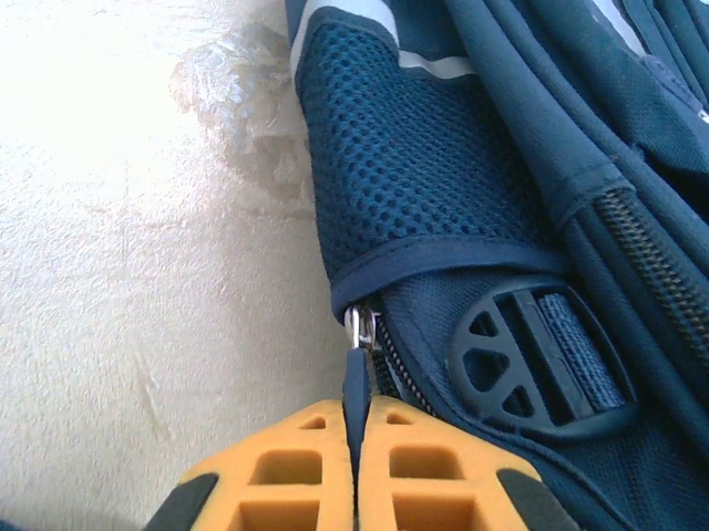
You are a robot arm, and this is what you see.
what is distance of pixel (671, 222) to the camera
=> 8.6 centimetres.
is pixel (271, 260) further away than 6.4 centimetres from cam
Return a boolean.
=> True
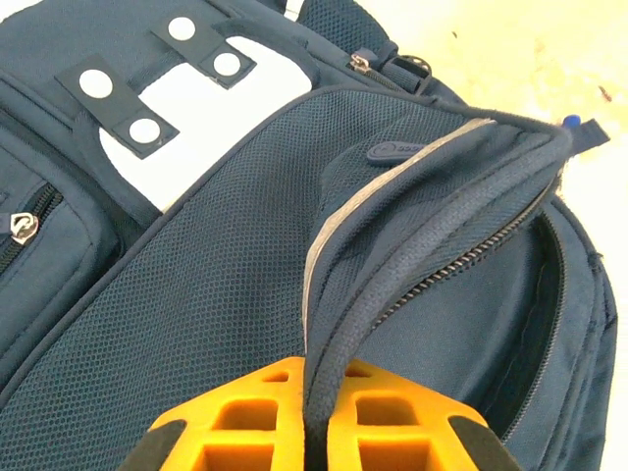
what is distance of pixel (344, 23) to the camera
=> 24.0 centimetres.
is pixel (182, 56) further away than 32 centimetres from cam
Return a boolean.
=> False
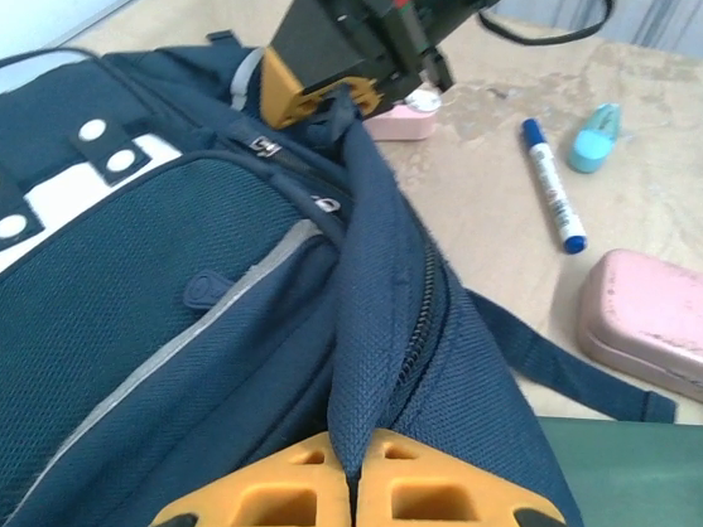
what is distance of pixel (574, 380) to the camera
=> 25.7 centimetres.
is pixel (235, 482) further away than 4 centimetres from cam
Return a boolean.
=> True
